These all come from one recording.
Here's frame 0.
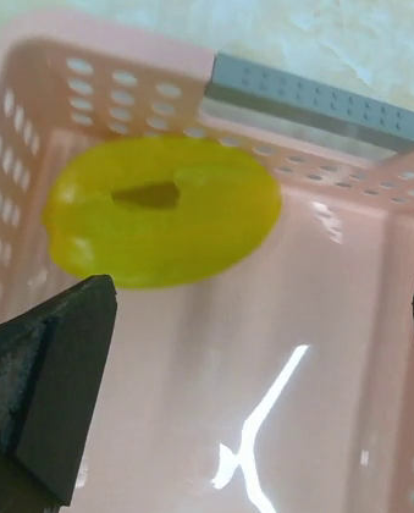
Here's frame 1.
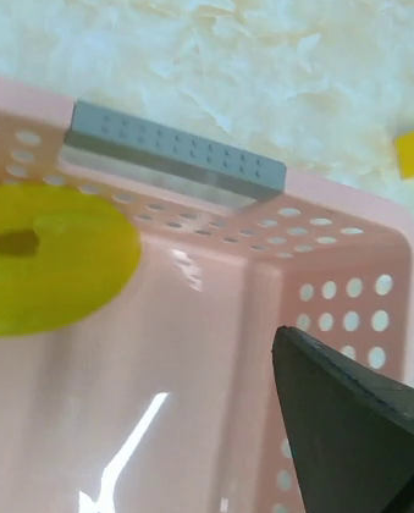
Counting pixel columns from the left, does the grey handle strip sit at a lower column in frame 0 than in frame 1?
no
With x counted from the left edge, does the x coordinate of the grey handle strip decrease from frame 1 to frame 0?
no
